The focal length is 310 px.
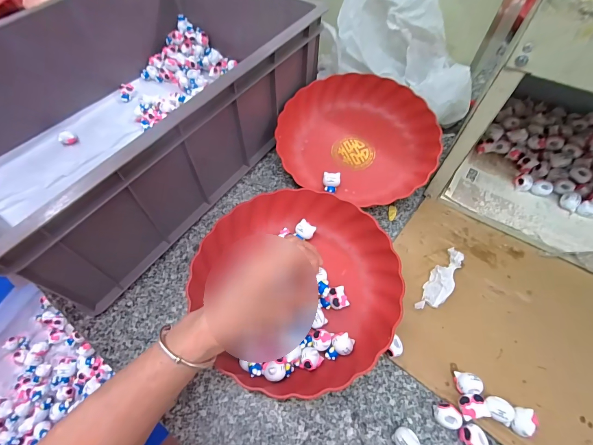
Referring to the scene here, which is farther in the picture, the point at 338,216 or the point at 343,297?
the point at 338,216

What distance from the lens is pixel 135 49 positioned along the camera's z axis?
0.61 metres

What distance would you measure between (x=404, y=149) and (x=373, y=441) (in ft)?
1.31

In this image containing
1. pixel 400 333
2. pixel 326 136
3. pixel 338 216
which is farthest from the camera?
pixel 326 136

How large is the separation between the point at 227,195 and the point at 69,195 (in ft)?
0.76

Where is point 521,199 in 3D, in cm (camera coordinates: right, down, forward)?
(33.5, -3.5, 46.7)

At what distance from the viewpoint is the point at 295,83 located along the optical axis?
0.51 m

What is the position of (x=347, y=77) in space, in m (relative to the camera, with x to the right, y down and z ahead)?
(0.086, -0.246, 0.532)

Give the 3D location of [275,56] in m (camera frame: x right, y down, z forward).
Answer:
(-0.028, -0.220, 0.415)

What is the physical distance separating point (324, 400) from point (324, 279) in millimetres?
135

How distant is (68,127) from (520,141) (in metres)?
0.75

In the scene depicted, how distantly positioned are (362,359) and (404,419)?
0.08m

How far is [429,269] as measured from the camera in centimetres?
41.2

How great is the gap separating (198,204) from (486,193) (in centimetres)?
43.0

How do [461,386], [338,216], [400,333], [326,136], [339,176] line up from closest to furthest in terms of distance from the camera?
[461,386] → [400,333] → [338,216] → [339,176] → [326,136]

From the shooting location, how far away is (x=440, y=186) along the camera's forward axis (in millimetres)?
449

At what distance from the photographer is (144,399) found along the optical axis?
10.28 inches

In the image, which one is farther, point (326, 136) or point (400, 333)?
point (326, 136)

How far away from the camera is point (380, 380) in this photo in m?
0.35

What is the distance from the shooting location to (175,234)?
44.0 centimetres

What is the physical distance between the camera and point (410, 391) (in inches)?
13.59

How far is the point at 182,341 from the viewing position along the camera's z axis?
283mm

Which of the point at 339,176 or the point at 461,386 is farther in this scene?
the point at 339,176
